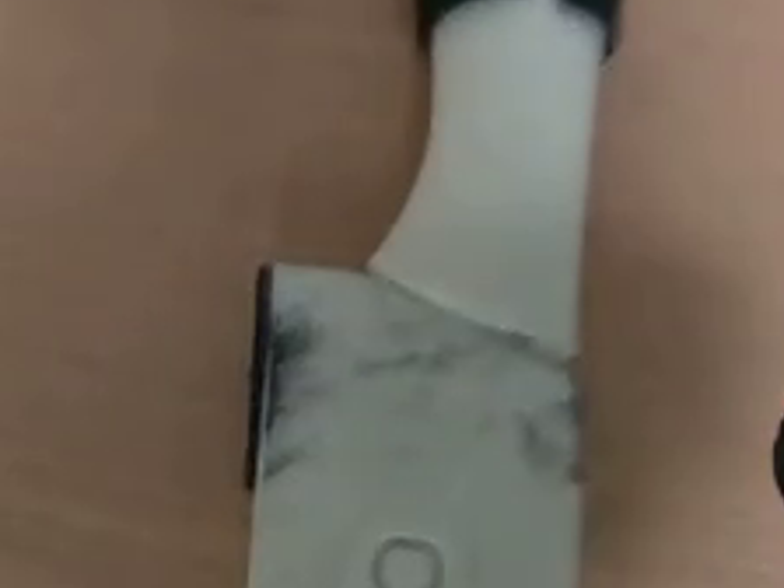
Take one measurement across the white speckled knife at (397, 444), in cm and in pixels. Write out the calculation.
Physical span: about 4.3 cm
Edges: (252, 433), (576, 459)
Span in the image = sqrt((576 - 252)^2 + (459 - 433)^2) = 325 px
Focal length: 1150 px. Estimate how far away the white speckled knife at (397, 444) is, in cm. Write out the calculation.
Depth = focal length * physical span / span in the image = 1150 * 4.3 / 325 = 15.2 cm
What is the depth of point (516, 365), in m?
0.152
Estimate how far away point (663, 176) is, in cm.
17.5
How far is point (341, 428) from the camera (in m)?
0.151
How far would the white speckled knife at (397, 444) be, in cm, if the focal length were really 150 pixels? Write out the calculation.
Depth = focal length * physical span / span in the image = 150 * 4.3 / 325 = 2.0 cm
